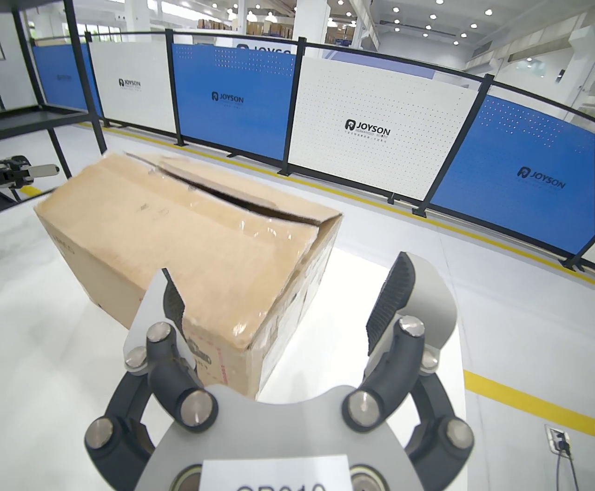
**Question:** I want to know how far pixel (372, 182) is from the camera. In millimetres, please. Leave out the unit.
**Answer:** 2278

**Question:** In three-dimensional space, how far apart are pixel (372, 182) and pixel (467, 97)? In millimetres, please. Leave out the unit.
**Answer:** 1002

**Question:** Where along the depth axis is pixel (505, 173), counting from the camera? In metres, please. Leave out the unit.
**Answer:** 1.772

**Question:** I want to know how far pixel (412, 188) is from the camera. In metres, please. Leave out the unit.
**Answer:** 2.159

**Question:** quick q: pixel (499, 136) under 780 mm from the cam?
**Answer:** No

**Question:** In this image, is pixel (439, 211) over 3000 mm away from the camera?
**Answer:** No

